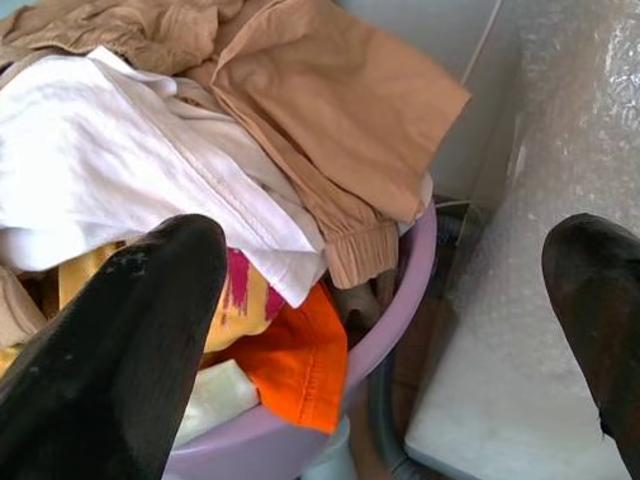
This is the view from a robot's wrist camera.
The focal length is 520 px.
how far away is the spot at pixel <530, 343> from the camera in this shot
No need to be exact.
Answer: Roughly 15 inches.
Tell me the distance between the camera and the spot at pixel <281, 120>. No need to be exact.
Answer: Close to 12 inches.
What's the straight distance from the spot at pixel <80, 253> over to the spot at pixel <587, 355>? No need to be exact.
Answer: Around 8 inches, point to point.
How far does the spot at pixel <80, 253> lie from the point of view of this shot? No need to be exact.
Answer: Around 9 inches.
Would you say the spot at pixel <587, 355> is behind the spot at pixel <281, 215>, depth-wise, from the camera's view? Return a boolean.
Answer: False
